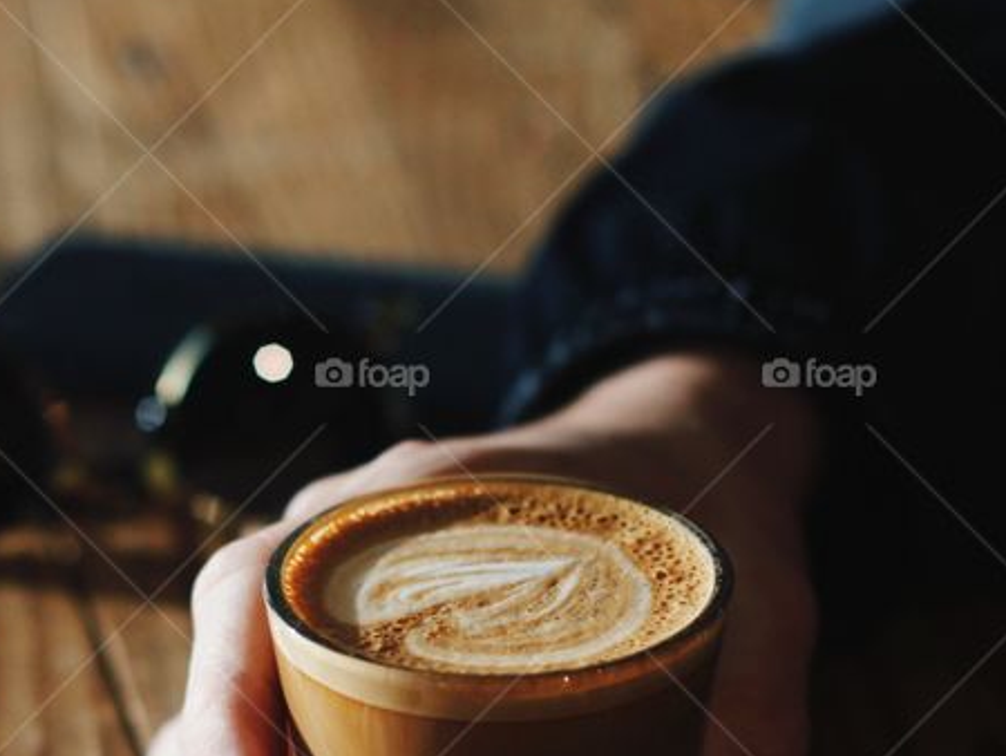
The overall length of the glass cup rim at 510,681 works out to 7.5 cm.
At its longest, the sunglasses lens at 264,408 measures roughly 5.4 cm.
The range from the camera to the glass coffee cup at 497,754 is 68.7 cm.
